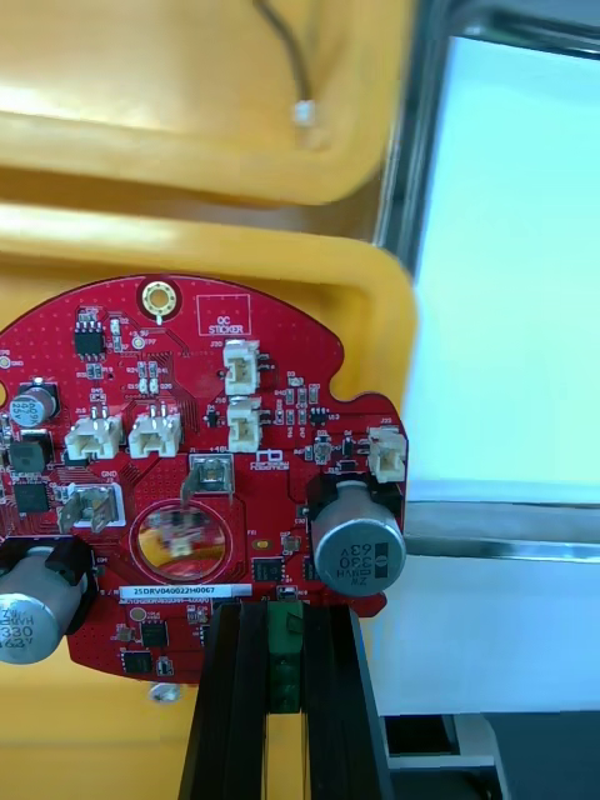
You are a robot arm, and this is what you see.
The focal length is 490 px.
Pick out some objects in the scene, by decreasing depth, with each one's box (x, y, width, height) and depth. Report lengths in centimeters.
1. yellow plastic tray: [0, 204, 415, 596]; 26.9 cm
2. black cable: [252, 0, 62, 101]; 20.1 cm
3. yellow plastic tray: [0, 0, 415, 205]; 20.0 cm

